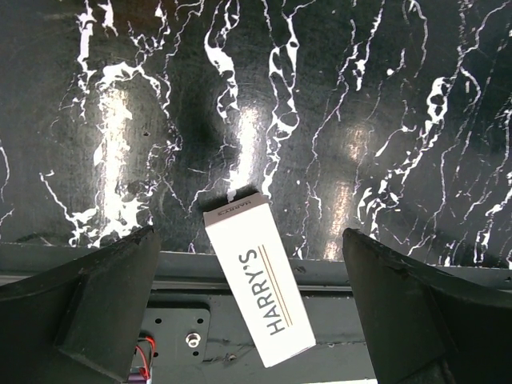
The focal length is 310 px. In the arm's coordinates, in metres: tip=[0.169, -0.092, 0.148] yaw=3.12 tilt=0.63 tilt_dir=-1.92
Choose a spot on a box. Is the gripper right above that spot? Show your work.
Box: at (241, 228)
Spot straight below the gripper: (219, 174)
Offset right in the image ≈ 0.014 m
Offset up in the image ≈ -0.040 m
Image right, in the arm's axes = (cos(yaw), sin(yaw)) = (cos(3.12), sin(3.12)) = (-1.000, 0.022)
Image up, in the arm's axes = (-sin(yaw), cos(yaw)) = (-0.022, -1.000)
Move = offset right * image right + offset up * image up = 0.014 * (-1.000, 0.022) + (-0.040) * (-0.022, -1.000) = (-0.013, 0.040) m
Goal = tip + move = (0.169, -0.092) + (-0.013, 0.040) = (0.156, -0.052) m
Length of the move = sqrt((-0.013)^2 + 0.040^2) = 0.042 m
Lined up (within 0.02 m)? 0.042 >= 0.02, so no
